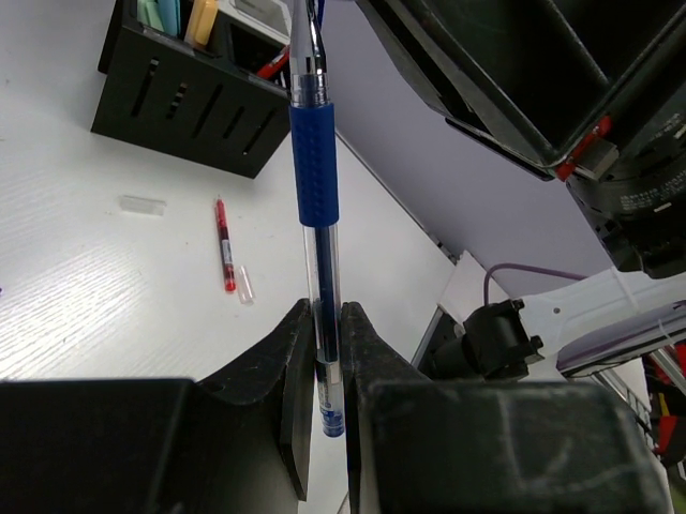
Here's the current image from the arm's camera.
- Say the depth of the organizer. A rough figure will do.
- 418 millimeters
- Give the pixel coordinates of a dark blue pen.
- column 315, row 161
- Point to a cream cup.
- cream cup not found
